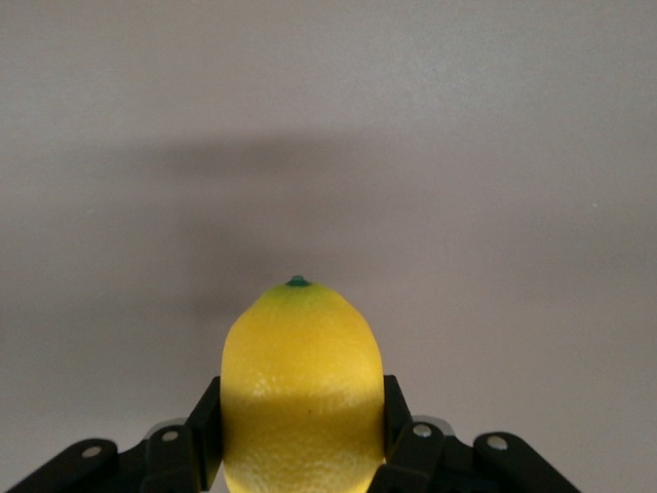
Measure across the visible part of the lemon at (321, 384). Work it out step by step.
Actual span ~ 5.4 cm
Opposite edges: (221, 384), (382, 384)
Span in pixels = 382 - 221 = 161 px
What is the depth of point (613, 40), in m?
0.291
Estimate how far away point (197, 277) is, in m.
0.363
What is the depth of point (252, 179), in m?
0.332
